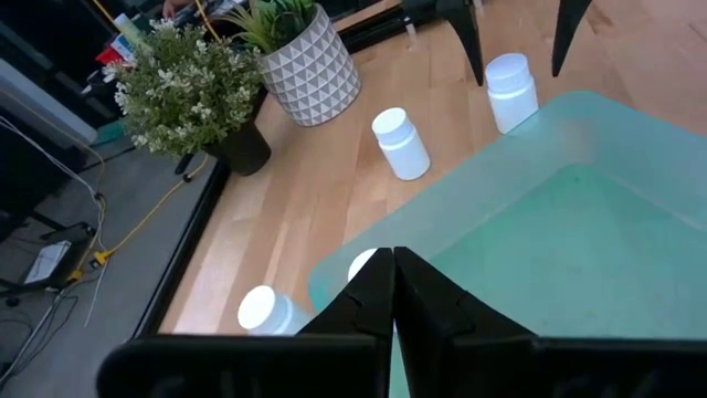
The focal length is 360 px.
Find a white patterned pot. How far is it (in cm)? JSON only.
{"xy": [310, 75], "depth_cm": 47.9}
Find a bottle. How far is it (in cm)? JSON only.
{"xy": [509, 77], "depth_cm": 30.5}
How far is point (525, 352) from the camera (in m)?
0.036
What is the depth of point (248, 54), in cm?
45.1
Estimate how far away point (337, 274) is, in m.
0.270
